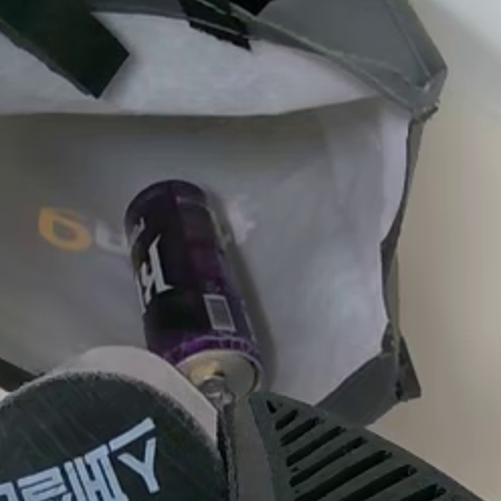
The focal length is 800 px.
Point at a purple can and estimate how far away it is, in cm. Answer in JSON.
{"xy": [192, 304], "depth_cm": 41.1}
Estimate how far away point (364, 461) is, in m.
0.098
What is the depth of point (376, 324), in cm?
37.5
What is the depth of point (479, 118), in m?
0.565
